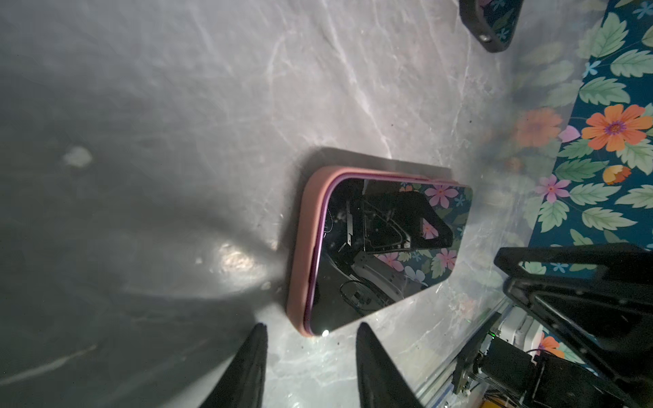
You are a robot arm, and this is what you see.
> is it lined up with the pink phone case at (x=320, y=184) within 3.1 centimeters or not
No
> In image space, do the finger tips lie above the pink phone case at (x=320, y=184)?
No.
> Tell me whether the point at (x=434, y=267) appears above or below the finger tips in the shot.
In the shot, the point at (x=434, y=267) is above the finger tips.
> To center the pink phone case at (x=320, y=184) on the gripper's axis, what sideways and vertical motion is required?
Move 0.4 centimeters right and 5.5 centimeters up.
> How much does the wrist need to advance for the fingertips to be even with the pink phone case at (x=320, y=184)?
2.2 centimeters more.
